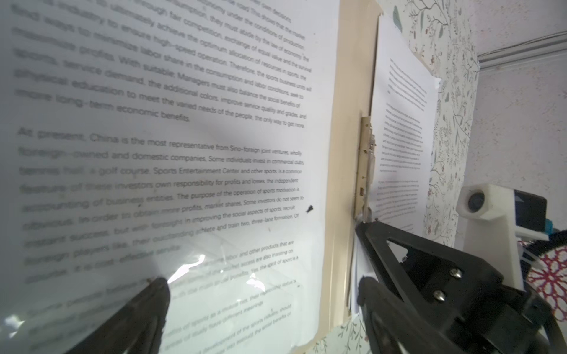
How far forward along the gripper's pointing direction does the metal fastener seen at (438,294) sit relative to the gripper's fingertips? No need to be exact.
34 millimetres from the fingertips.
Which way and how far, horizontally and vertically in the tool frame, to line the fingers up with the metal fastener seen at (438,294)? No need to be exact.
The gripper should go 133 millimetres to the right and 56 millimetres down.
